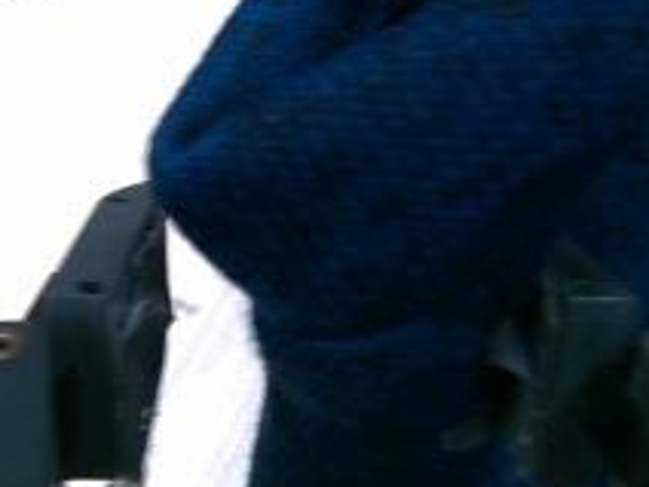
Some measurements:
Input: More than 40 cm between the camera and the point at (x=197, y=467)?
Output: No
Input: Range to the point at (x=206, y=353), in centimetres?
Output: ~22.7 cm
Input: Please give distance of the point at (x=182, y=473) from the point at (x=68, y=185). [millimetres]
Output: ~132 mm
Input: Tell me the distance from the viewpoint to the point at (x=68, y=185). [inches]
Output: ~10.7 in
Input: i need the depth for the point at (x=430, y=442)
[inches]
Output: ~3.5 in
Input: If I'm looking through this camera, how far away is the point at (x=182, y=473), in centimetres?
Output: ~20.9 cm
